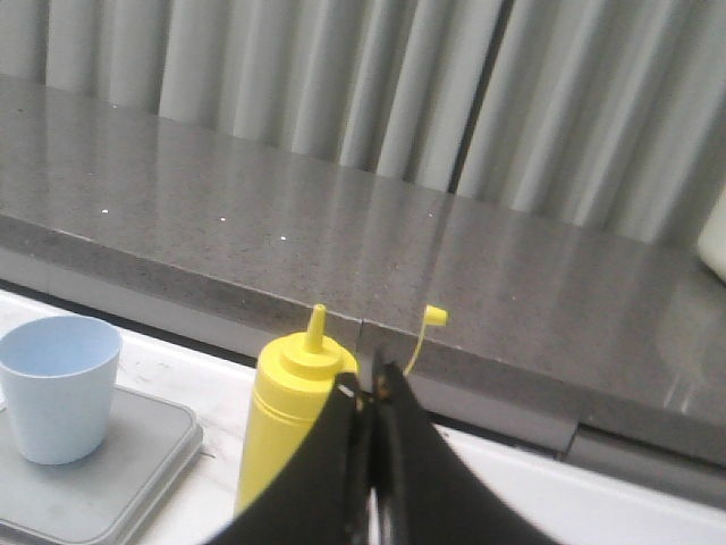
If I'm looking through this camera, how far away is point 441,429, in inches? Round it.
approx. 22 in
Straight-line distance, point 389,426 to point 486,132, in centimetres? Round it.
approx. 106 cm
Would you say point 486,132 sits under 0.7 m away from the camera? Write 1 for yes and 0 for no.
0
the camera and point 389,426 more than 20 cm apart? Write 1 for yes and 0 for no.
0
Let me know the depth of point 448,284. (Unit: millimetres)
approx. 673 mm
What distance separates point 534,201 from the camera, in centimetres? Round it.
approx. 110 cm
